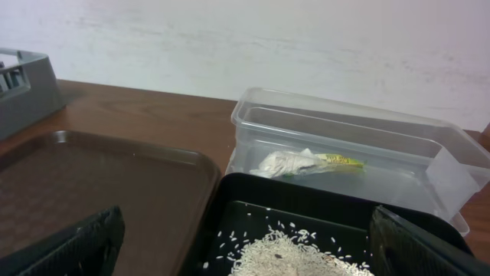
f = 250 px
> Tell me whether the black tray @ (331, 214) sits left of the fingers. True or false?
false
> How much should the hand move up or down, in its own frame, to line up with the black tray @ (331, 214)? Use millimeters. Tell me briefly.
Go 144 mm down.
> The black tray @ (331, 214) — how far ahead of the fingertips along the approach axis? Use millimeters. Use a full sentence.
The forward distance from the fingertips along the gripper's pointing direction to the black tray @ (331, 214) is 168 mm.
